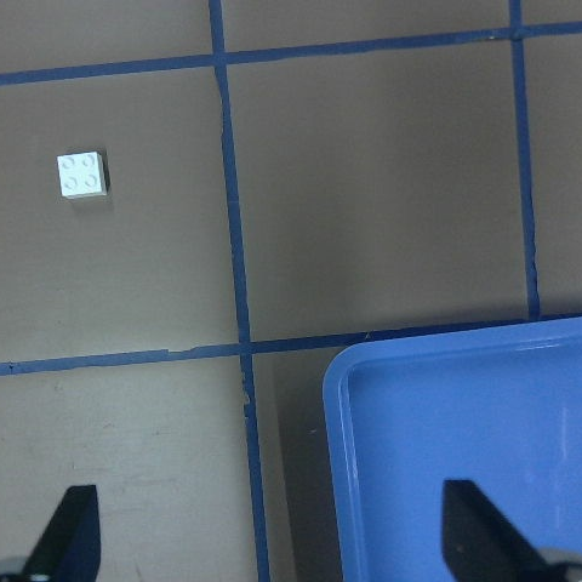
[request] left or right: which way does the blue tray at (501, 406) go to reach the white block at (80, 170)?
[reply] left
[request] With the blue tray at (501, 406) as the fixed target, is the white block at (80, 170) moved down or up in the image?
[reply] down
[request] Moving the gripper 0.6 meters ahead, are its fingertips carried past the blue tray at (501, 406)?
[reply] Yes.
